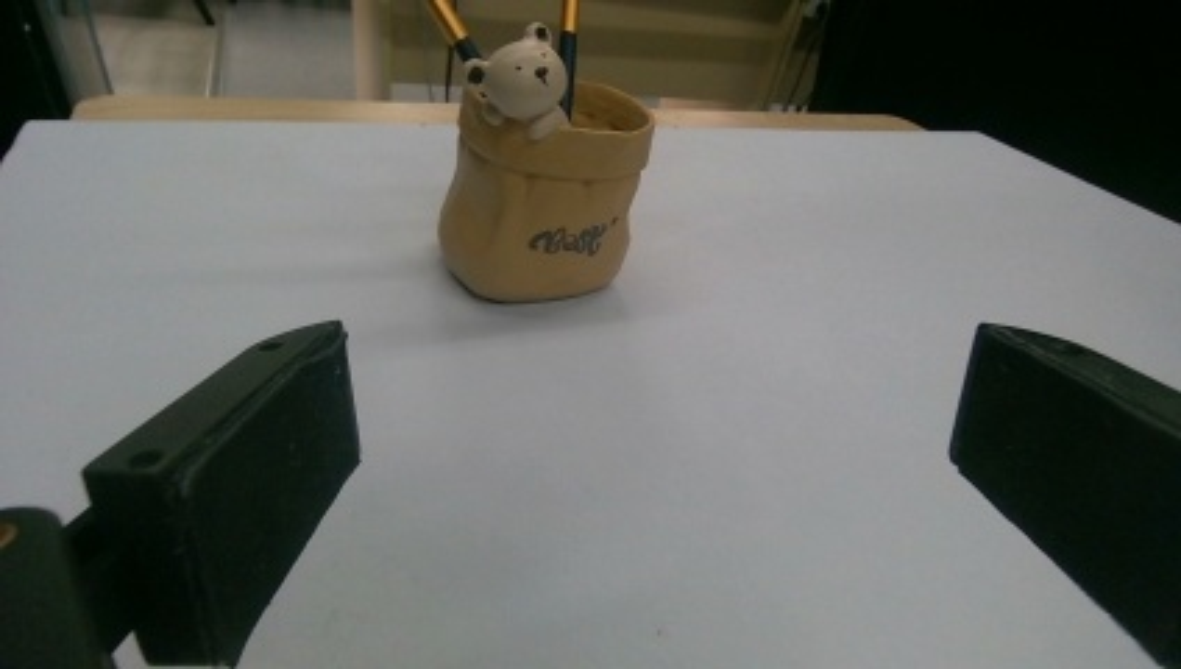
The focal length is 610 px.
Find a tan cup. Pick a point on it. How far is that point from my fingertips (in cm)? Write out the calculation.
Where the fingertips would meet: at (643, 345), depth ≈ 11.2 cm
Tan cup: at (536, 232), depth ≈ 23.6 cm
Ahead = object depth - fingertip depth = 23.6 - 11.2 = 12.4 cm
Right of the fingertips ≈ -3.1 cm
Down from the fingertips ≈ -4.1 cm
Distance = √(ahead² + right² + down²) = √(12.4² + (-3.1)² + (-4.1)²) = 13.4 cm
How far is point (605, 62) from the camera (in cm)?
168.2
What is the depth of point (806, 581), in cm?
17.9
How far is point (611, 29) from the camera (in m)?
1.63
